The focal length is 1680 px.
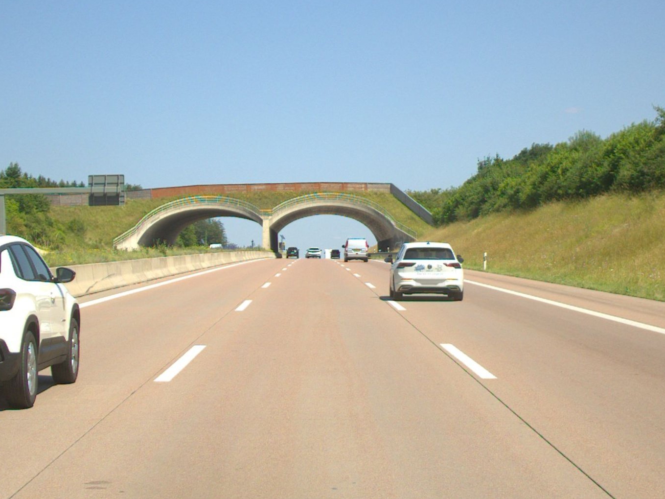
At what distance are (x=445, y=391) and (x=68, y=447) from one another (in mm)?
5374

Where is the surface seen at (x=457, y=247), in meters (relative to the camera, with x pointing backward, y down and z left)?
(-39.75, -0.06, -2.96)

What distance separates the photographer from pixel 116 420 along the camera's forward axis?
13948 mm

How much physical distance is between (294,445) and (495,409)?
3.12 meters

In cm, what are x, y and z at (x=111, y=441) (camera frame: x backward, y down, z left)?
(-1246, 142, 165)

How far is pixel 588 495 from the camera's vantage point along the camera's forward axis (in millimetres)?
10001

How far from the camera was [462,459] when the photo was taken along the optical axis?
11608 millimetres

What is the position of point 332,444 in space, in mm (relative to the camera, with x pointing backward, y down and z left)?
(-12359, 1431, 0)

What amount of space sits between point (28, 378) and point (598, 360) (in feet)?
29.8

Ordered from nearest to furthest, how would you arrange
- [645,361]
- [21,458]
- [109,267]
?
[21,458] → [645,361] → [109,267]

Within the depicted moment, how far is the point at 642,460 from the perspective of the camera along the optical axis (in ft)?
38.0

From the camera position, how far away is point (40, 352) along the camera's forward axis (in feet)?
47.7

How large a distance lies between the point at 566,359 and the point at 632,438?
804 cm

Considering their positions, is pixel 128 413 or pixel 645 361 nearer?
pixel 128 413

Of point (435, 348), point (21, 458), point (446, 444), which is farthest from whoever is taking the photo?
point (435, 348)

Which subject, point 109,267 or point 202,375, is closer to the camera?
point 202,375

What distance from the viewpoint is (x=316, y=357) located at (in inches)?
838

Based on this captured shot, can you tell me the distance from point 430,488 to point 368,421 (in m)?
3.88

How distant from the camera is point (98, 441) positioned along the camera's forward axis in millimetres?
12430

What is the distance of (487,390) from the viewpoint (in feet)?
55.2

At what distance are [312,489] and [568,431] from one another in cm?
366

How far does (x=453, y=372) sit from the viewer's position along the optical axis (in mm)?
18902

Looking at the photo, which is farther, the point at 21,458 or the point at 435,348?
the point at 435,348
